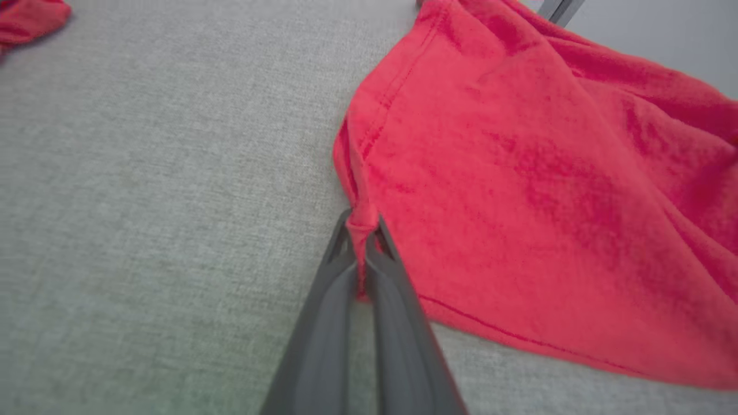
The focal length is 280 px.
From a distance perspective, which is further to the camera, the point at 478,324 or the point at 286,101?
the point at 286,101

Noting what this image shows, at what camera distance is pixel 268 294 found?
93 mm

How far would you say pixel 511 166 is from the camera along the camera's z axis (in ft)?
0.433

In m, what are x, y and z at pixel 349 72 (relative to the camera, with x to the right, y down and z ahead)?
(-0.010, -0.071, 0.157)

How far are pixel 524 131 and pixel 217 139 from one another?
0.144m

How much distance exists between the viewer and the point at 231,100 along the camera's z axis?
13.3cm

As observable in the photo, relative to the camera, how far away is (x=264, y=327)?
88mm

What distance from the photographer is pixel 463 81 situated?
16.4 cm

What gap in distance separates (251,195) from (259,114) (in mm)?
43

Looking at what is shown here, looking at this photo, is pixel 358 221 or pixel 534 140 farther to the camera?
pixel 534 140

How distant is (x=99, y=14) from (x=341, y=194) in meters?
0.189

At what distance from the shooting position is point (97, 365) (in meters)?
0.077

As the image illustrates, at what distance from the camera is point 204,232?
10.0 centimetres

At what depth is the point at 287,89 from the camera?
0.142m

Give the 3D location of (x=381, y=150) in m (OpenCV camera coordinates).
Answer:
(0.007, -0.022, 0.128)

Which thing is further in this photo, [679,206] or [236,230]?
[679,206]

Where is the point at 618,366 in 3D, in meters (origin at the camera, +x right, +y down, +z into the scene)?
(0.090, 0.060, 0.096)

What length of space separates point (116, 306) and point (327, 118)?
0.349 feet

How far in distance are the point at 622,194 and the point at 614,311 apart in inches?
1.94

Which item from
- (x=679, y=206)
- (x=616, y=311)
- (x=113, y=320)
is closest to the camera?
(x=113, y=320)

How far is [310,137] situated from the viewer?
0.128 metres

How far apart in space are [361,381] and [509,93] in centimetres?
15.7

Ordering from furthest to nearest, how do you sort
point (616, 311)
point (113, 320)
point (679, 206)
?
point (679, 206) → point (616, 311) → point (113, 320)
